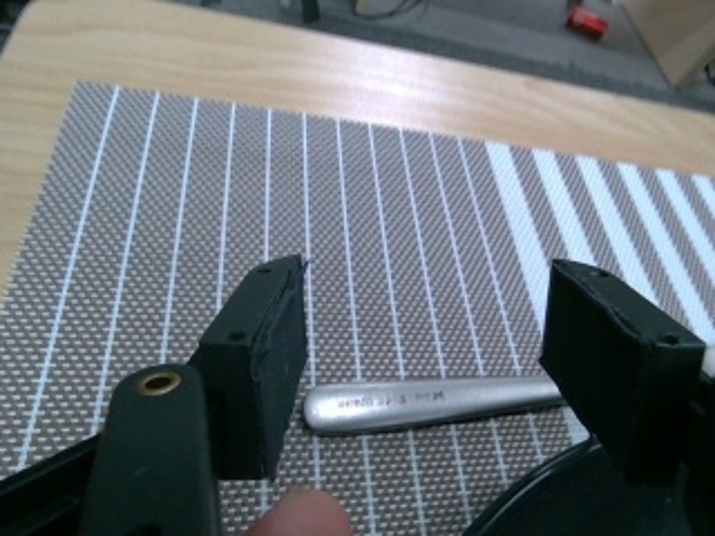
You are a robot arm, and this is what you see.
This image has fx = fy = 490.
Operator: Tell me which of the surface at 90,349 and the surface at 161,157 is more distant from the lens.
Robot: The surface at 161,157
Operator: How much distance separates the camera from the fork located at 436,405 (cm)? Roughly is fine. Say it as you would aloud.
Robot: Thirteen centimetres
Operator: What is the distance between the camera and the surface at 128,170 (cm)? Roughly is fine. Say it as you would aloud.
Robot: Fifteen centimetres
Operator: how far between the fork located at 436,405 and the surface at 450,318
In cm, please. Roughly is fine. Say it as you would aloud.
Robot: Three centimetres
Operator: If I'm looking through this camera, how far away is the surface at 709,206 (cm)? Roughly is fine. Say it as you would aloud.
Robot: Twenty-two centimetres
